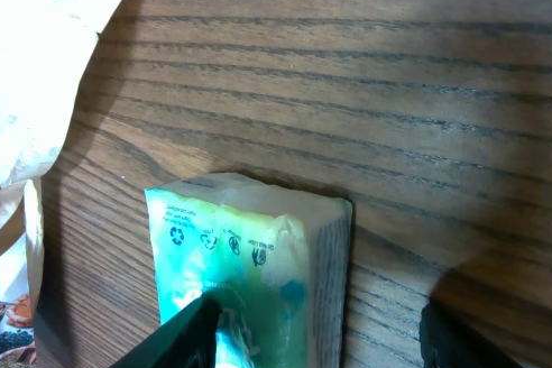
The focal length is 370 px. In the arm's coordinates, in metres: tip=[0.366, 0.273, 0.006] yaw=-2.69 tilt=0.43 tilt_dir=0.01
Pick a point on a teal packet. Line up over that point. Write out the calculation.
Teal packet: at (250, 237)
Spot straight below the gripper: (328, 319)
Offset right in the image ~ -0.014 m
Offset up in the image ~ 0.026 m
Image right, in the arm's axes = (cos(yaw), sin(yaw)) = (cos(-2.69), sin(-2.69)) = (-0.900, -0.436)
Image up, in the arm's axes = (-sin(yaw), cos(yaw)) = (0.436, -0.900)
Move = offset right * image right + offset up * image up = -0.014 * (-0.900, -0.436) + 0.026 * (0.436, -0.900) = (0.024, -0.017) m
Target = tip + move = (0.366, 0.273) + (0.024, -0.017) = (0.390, 0.256) m
Distance to move = sqrt(0.024**2 + (-0.017)**2) = 0.029 m
Lined up before the move (within 0.02 m)? 0.029 >= 0.02, so no
